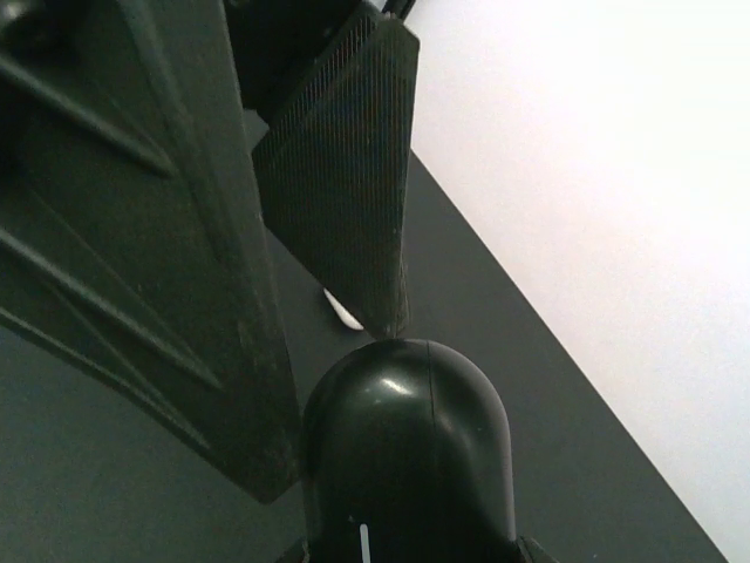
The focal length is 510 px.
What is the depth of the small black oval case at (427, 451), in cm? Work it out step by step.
Actual size ≈ 3.8 cm
Opposite edges: (304, 451), (510, 451)
Size in pixels = 510 - 304 = 206 px
Depth = focal length × actual size / size in pixels = 510 × 3.8 / 206 = 9.4 cm
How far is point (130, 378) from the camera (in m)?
0.078
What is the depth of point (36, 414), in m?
0.325
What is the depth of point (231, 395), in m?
0.079
